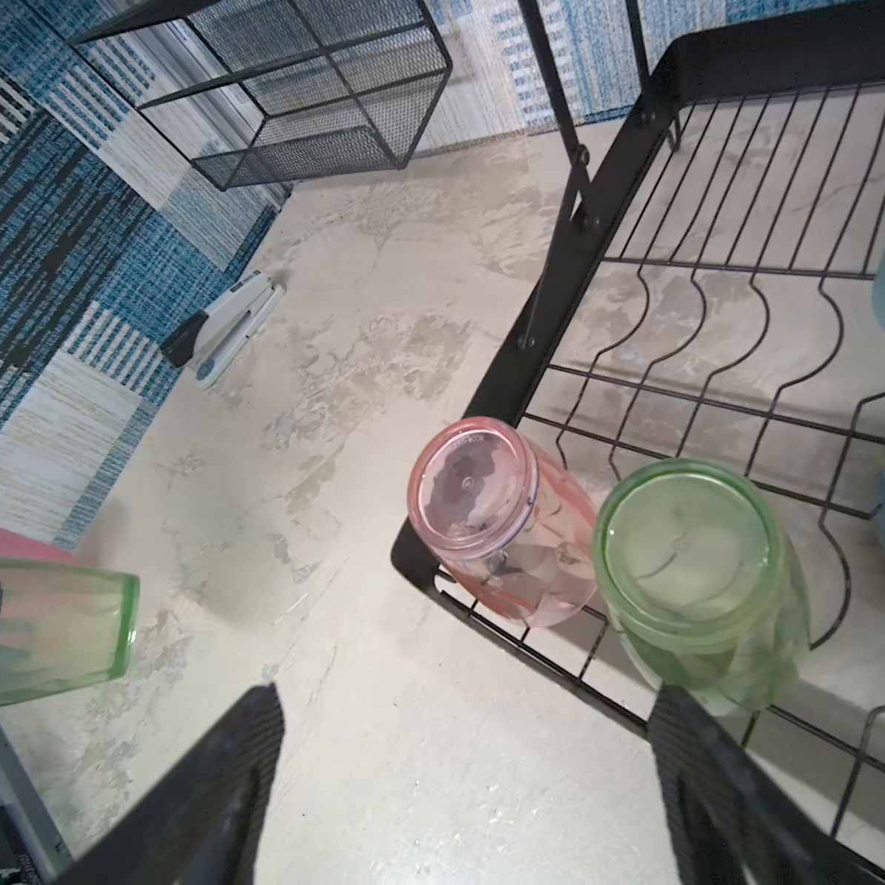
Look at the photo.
If the racked green tumbler @ column 700, row 567 were shoved straight away from the peach-pink tumbler @ column 500, row 522, which way would it slide in the camera's view, right or left?
1: left
2: right
Answer: 2: right
If someone said the racked green tumbler @ column 700, row 567 is to the right of the peach-pink tumbler @ column 500, row 522 in this photo, would they be wrong?
1: no
2: yes
Answer: 1: no
